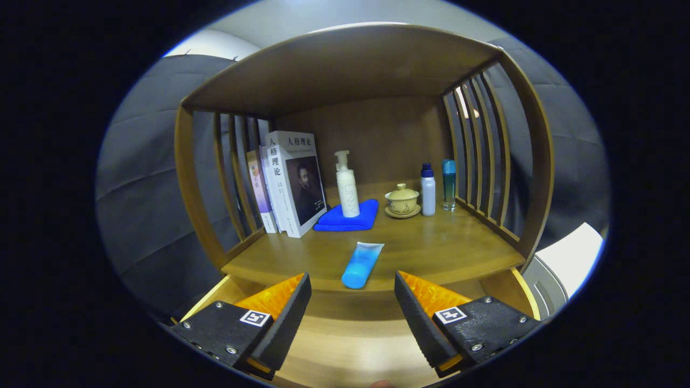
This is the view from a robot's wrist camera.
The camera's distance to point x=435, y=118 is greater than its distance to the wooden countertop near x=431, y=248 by 5.8 inches.
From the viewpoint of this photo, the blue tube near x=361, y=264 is 8.3 inches away.
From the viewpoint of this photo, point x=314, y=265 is 10.2 inches away.
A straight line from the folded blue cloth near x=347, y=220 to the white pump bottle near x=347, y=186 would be 3.6 inches long.
